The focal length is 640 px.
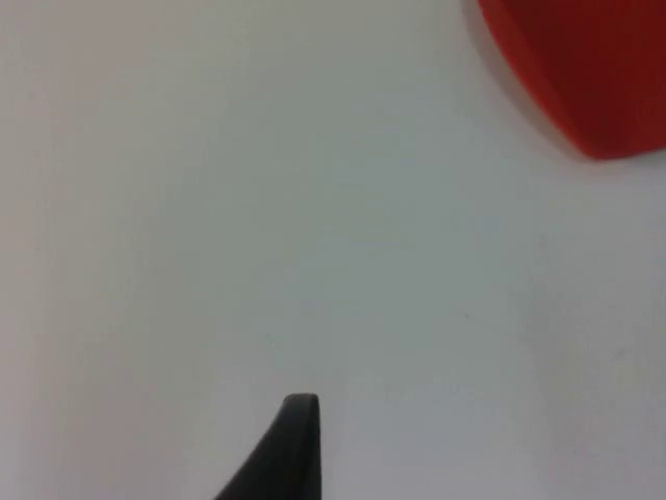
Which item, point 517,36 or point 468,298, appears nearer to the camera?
point 468,298

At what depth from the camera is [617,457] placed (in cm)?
40.4

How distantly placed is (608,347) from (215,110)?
1.165ft

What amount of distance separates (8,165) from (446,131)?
1.161 ft

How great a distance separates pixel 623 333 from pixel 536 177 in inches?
5.40

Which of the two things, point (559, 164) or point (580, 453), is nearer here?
point (580, 453)

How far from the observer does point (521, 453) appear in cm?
40.6

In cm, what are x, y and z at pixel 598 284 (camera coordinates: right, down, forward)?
(18.7, 1.7, 46.0)

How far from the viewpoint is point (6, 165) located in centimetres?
51.4

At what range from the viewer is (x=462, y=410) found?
0.418 m

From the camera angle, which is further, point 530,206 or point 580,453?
point 530,206

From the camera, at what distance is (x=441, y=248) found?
0.475 meters

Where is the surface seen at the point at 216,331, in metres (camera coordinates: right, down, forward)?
(-0.084, 0.049, 0.445)

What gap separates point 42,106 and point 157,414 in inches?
11.49

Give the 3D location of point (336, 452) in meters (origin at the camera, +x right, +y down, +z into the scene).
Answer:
(0.000, 0.121, 0.406)

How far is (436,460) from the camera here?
1.326ft

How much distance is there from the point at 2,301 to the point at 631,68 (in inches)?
20.99

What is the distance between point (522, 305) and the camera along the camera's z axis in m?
0.453

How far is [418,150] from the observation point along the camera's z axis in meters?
0.518

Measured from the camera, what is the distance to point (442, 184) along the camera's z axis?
502 mm

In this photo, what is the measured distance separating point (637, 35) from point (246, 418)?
1.534 ft

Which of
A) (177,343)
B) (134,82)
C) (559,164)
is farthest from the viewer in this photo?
(134,82)

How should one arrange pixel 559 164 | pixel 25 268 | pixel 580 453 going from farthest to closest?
1. pixel 559 164
2. pixel 25 268
3. pixel 580 453
